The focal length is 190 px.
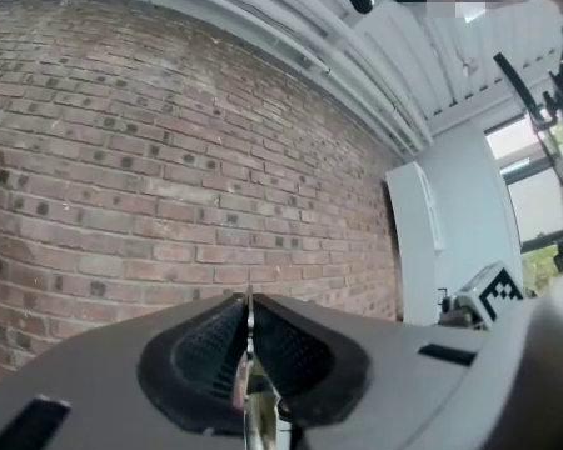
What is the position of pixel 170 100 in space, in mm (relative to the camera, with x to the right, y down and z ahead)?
(-385, -445, 505)

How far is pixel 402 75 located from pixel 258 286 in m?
1.768

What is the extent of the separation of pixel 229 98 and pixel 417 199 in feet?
4.535

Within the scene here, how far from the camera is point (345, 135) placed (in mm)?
1289

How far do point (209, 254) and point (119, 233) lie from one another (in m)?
0.263

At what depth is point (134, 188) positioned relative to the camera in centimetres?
41.4

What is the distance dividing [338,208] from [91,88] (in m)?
1.201

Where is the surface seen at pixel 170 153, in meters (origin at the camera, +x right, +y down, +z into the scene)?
(-0.344, -0.223, 0.494)

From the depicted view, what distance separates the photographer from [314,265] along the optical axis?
821mm

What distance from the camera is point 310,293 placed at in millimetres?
782

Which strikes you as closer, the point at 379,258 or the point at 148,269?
the point at 148,269

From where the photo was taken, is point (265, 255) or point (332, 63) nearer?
point (265, 255)

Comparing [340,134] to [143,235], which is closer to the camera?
[143,235]

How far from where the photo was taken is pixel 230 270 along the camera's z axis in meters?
0.574

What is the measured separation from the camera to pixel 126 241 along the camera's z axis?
39.0cm

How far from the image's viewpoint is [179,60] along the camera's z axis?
539 millimetres

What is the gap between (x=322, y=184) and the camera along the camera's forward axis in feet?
3.144
